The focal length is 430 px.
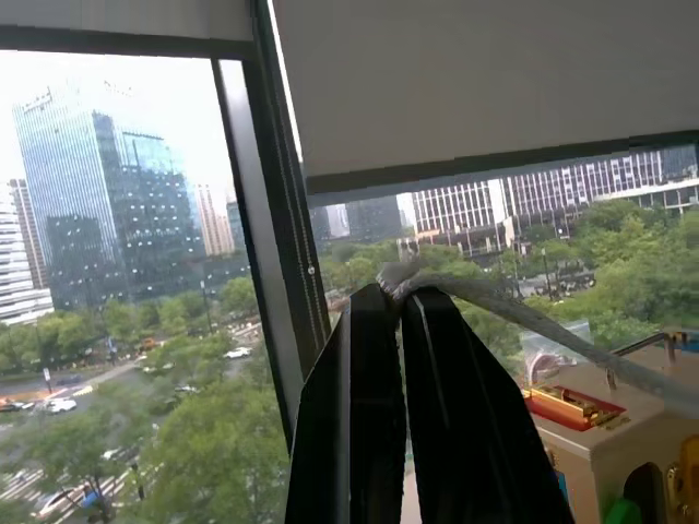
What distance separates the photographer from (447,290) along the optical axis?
99mm

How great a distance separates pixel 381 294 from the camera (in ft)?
0.309

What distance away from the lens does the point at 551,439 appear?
1.266 feet

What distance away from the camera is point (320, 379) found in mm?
74

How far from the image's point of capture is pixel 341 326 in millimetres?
82
